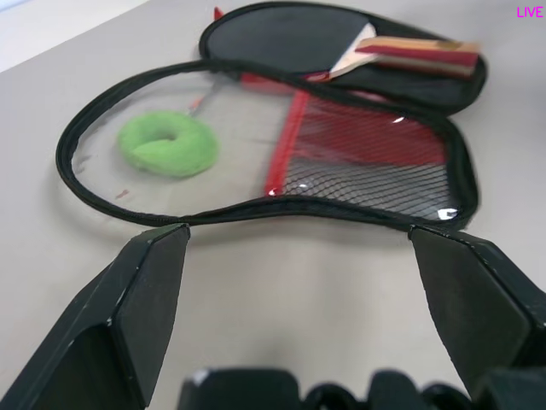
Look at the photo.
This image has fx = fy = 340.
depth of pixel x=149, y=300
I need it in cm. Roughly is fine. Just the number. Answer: 7
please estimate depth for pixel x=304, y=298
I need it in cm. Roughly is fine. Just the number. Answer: 16
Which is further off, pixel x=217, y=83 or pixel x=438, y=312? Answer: pixel x=217, y=83
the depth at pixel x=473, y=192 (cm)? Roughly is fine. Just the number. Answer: 19
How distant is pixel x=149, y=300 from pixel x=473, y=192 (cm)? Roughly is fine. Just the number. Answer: 19
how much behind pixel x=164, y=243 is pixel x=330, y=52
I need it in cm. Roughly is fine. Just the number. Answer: 23
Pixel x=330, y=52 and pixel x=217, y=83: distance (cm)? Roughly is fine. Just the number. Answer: 11
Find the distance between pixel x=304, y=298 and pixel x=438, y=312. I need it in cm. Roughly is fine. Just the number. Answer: 8
